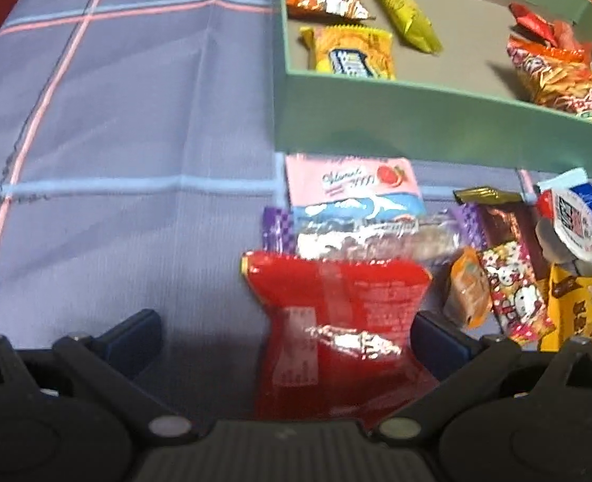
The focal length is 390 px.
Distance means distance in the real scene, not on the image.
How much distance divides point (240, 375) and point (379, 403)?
5.8 centimetres

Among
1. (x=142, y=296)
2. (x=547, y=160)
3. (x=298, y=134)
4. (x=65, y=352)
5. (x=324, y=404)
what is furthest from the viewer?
(x=547, y=160)

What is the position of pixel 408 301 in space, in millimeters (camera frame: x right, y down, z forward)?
(46, 25, 153)

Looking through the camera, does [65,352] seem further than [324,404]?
No

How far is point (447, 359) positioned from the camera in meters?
0.11

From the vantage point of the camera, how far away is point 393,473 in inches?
2.00

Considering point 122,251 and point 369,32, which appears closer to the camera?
point 122,251

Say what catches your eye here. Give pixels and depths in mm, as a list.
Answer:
- red packet (333, 302): 148 mm
- pink packet (349, 181): 191 mm
- green tray (438, 128): 193 mm
- yellow chocolate packet (591, 313): 161 mm
- Hello Kitty packet (515, 302): 171 mm

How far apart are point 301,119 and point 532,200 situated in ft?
0.53

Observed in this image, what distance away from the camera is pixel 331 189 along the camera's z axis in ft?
0.62

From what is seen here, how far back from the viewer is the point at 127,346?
11.1cm

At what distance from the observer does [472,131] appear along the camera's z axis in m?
0.19

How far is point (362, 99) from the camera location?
17.3 cm

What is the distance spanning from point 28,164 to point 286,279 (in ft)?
0.53

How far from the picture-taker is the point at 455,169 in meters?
0.22

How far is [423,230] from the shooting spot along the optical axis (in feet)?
0.59

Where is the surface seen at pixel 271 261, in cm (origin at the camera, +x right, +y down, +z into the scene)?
(-1.0, 0.8, 16.2)

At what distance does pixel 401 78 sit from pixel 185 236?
0.18 metres
